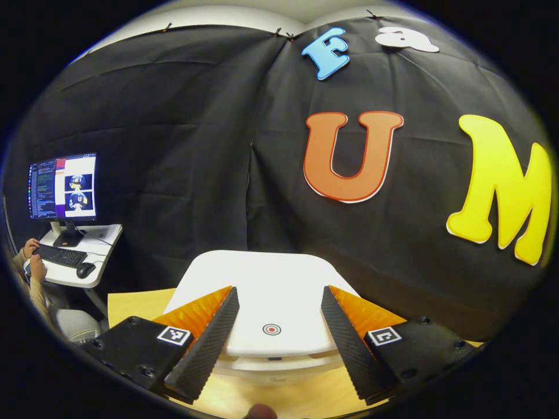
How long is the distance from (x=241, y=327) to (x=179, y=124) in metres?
0.802

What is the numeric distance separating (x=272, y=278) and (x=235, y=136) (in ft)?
2.228

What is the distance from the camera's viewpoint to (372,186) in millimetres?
407

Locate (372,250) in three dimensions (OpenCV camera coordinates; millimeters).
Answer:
(234, 116, 418)

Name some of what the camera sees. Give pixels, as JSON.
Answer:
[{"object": "small white desk", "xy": [68, 274]}, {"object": "monitor", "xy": [63, 186]}]

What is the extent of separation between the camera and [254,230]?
32.09 inches

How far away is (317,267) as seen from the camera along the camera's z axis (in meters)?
0.246

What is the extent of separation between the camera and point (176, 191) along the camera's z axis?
71.2cm

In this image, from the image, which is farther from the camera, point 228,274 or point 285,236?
point 285,236

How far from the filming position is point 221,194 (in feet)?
2.526

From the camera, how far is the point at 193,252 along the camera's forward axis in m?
0.831

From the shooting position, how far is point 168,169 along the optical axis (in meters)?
0.671

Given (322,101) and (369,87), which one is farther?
(322,101)

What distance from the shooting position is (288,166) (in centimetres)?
62.4

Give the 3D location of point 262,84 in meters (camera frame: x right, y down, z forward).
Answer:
(-0.080, -0.619, 0.639)

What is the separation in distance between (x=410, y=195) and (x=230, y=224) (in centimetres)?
71.7

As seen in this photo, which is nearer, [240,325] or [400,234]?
[240,325]

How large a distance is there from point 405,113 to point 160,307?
82.8 cm
